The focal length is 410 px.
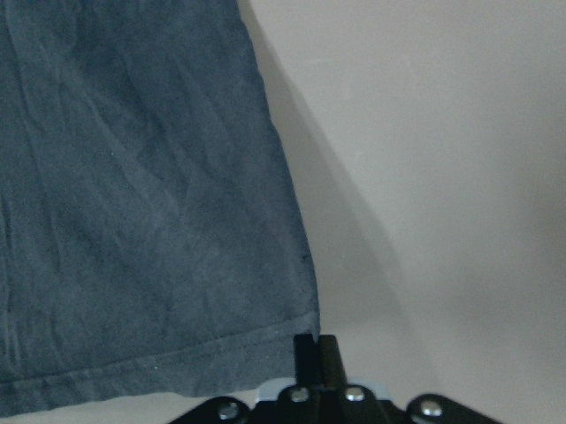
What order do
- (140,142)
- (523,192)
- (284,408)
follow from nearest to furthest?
1. (284,408)
2. (523,192)
3. (140,142)

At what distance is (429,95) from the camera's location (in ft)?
0.685

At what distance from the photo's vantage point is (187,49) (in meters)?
0.229

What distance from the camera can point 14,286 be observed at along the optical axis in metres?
0.228

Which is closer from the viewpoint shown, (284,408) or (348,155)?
(284,408)

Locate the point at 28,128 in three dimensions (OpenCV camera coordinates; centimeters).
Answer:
(-14.8, -4.8, 23.6)

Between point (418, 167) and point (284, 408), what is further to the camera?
point (418, 167)

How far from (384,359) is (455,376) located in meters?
0.036

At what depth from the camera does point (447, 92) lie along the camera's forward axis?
0.208 metres

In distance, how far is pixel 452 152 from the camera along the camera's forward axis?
205 mm

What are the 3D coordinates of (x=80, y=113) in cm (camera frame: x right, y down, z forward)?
(-11.5, -5.5, 23.2)

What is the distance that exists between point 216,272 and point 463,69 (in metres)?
0.164

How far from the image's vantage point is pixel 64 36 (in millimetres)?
236

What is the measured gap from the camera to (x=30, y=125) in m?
0.236

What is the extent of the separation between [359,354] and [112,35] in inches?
8.82

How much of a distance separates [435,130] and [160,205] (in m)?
0.148

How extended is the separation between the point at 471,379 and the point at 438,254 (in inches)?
2.54

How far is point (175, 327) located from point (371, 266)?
0.106 meters

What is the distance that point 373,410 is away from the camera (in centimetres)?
9.9

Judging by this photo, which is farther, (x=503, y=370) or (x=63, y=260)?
(x=63, y=260)

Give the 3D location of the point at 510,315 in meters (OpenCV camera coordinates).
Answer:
(0.112, 0.052, 0.201)

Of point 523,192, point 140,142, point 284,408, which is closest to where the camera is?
point 284,408

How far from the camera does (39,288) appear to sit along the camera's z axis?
22.7 cm
